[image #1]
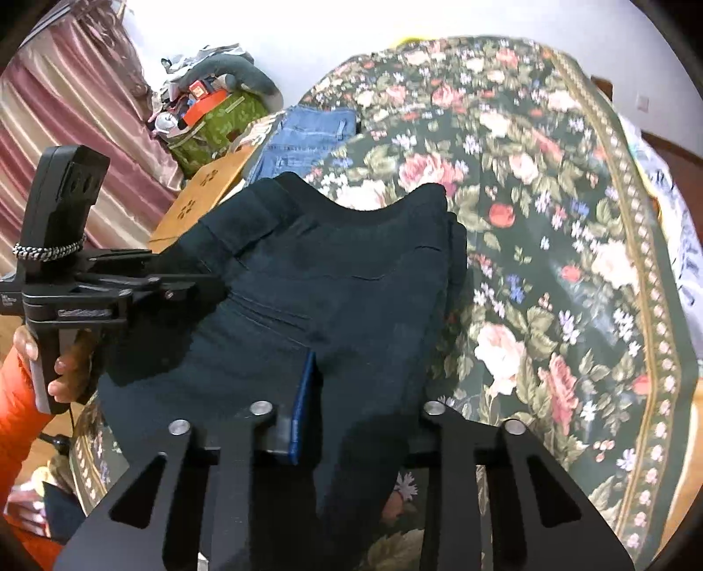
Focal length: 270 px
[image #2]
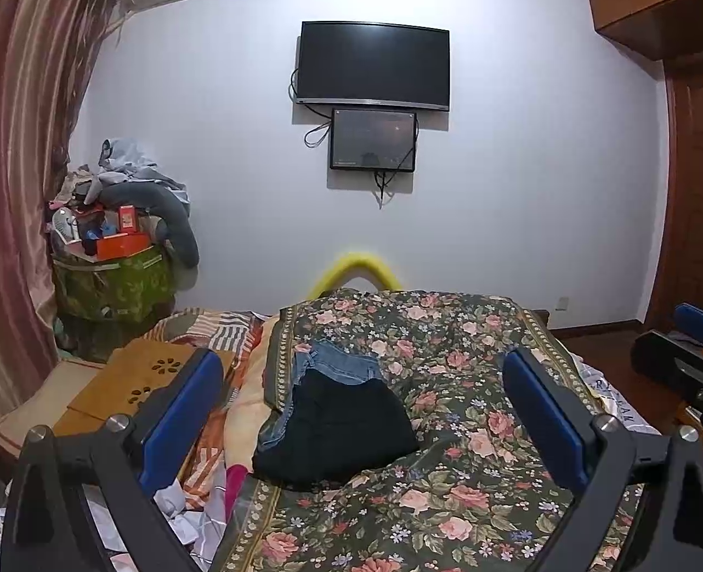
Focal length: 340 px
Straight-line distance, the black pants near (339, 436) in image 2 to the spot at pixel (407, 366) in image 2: 33 centimetres.
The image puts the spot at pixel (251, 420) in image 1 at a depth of 7 centimetres.
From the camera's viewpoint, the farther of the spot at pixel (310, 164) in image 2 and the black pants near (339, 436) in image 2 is the spot at pixel (310, 164) in image 2.
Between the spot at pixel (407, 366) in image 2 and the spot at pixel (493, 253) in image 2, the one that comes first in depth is the spot at pixel (407, 366) in image 2.
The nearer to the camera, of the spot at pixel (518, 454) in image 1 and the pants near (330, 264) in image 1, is the spot at pixel (518, 454) in image 1.
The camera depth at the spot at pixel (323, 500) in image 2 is 45 centimetres.
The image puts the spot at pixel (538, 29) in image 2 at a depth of 129 centimetres.
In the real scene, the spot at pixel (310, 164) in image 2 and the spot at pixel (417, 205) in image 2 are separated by 58 centimetres, point to point.
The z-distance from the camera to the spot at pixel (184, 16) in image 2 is 125 centimetres.
